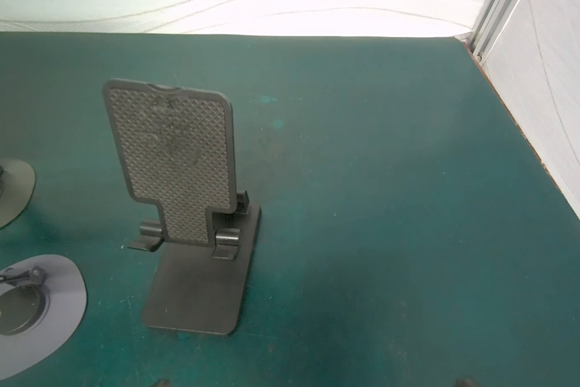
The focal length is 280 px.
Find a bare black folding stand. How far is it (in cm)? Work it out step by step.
Location: (171, 124)
Opposite edges: (171, 87), (211, 333)
Span in the image = √((211 - 171)² + (333 - 87)²) = 249 px
Real span ≈ 15.3 cm
Depth = focal length · real span / span in the image = 280 · 15.3 / 249 = 17.2 cm
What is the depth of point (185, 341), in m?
0.21
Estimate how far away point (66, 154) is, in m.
0.28
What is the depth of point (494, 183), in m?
0.31
